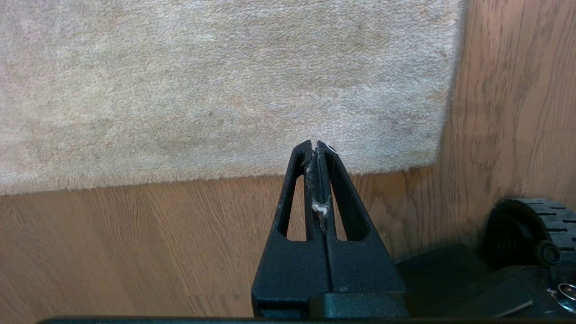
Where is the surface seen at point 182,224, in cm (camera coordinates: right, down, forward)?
(-19.7, 10.7, 54.6)

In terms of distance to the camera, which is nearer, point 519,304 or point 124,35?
point 519,304

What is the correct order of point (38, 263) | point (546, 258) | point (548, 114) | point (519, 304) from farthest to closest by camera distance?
1. point (38, 263)
2. point (548, 114)
3. point (546, 258)
4. point (519, 304)

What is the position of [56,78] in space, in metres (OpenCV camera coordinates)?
(-0.340, -0.130, 0.425)

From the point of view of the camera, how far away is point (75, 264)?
2.005 feet

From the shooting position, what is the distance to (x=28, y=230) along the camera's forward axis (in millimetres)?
577

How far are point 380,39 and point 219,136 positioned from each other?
0.870ft

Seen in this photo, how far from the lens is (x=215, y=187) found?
0.504 meters

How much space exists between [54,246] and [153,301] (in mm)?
229

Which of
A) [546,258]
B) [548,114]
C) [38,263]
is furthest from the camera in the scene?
[38,263]

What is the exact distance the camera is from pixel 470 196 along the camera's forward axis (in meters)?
0.487

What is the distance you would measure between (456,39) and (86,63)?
506mm

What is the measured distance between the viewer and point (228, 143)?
1.489 feet

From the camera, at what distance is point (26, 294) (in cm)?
66.3

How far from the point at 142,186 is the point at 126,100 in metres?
0.157

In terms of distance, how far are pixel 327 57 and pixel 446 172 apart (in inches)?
10.50

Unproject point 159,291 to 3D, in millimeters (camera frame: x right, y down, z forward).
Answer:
(-279, 270, 632)

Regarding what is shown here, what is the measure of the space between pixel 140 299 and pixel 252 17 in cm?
62.6

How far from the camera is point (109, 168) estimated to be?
0.491 meters

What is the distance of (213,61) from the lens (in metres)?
0.401

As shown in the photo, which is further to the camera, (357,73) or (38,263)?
(38,263)

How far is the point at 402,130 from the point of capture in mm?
417

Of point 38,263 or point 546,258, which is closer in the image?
point 546,258
